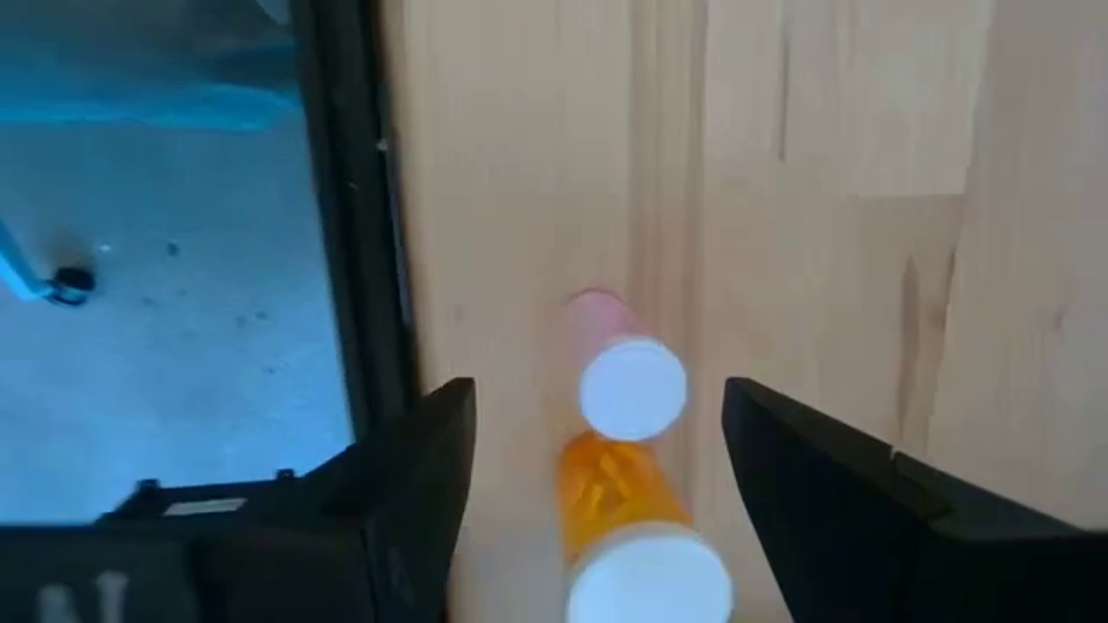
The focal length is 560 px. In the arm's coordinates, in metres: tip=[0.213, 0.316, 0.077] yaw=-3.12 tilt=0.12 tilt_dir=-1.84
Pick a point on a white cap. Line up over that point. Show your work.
White cap: at (632, 388)
Where the gripper would land: (592, 355)
Gap right in the image ≈ 0.010 m
Gap up in the image ≈ -0.008 m
Image right, in the arm's axes = (cos(yaw), sin(yaw)) = (cos(-3.12), sin(-3.12)) = (-1.000, -0.022)
Image up, in the arm's axes = (-sin(yaw), cos(yaw)) = (0.022, -1.000)
Move = gap right * image right + gap up * image up = 0.010 * (-1.000, -0.022) + (-0.008) * (0.022, -1.000) = (-0.010, 0.008) m
New position = tip + move = (0.213, 0.316) + (-0.010, 0.008) = (0.203, 0.324) m
Length of the move = sqrt((-0.010)^2 + 0.008^2) = 0.013 m
Already lined up (within 0.02 m)? 0.013 < 0.02, so yes
